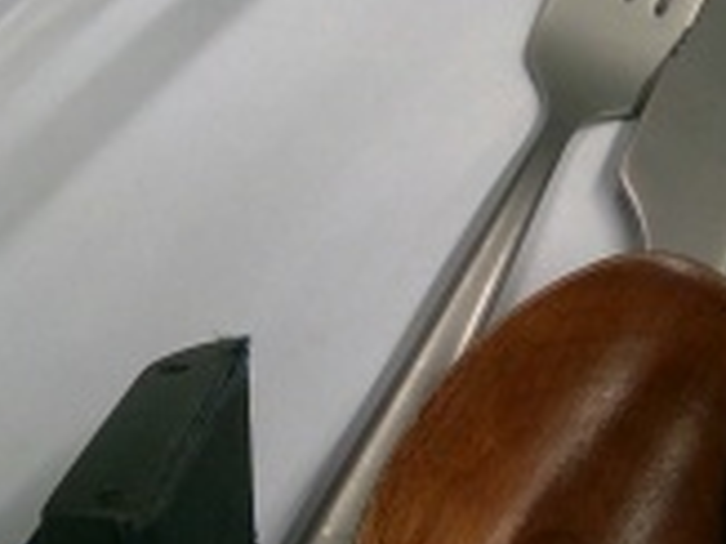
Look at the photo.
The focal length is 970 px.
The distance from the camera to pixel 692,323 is 9.6 cm.
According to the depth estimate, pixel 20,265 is 13.5 cm from the camera.
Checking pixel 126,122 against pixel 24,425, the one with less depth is pixel 24,425.
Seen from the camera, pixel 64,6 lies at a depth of 15.8 cm.
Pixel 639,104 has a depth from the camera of 15.9 cm.
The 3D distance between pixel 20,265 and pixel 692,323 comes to 8.9 cm.
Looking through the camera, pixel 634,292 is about 9.8 cm away.
